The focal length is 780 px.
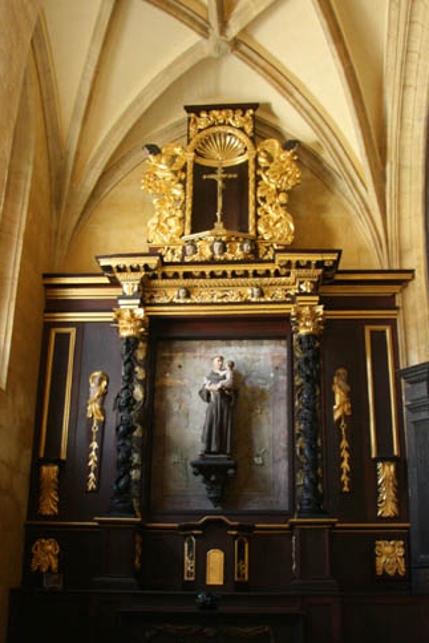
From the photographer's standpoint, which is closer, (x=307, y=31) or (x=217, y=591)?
(x=217, y=591)

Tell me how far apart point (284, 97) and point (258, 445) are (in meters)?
4.86

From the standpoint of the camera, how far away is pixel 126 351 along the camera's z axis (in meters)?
10.0

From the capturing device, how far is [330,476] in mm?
9581

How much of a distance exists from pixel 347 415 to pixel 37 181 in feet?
16.5

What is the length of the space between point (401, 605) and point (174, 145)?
680 cm

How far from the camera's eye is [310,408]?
374 inches

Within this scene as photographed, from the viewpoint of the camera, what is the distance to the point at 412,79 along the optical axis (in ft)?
32.5

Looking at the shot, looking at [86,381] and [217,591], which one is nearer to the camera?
[217,591]

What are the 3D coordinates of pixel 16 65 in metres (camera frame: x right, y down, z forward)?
(-1.27, -1.63, 5.11)

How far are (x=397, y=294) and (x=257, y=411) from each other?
2429 mm

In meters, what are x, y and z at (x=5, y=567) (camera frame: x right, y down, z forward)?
(-2.40, 2.84, 8.86)

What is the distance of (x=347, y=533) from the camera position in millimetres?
9313

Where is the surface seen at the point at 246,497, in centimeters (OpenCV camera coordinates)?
(40, 220, 965)

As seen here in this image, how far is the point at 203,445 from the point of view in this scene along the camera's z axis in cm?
952

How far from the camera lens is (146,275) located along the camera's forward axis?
10.3 metres

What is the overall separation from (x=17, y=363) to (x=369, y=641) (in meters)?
5.22

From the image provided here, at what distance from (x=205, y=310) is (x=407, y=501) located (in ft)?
11.6

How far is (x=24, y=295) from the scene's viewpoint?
983 cm

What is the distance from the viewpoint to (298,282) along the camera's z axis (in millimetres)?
10028

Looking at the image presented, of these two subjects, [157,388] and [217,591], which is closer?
[217,591]
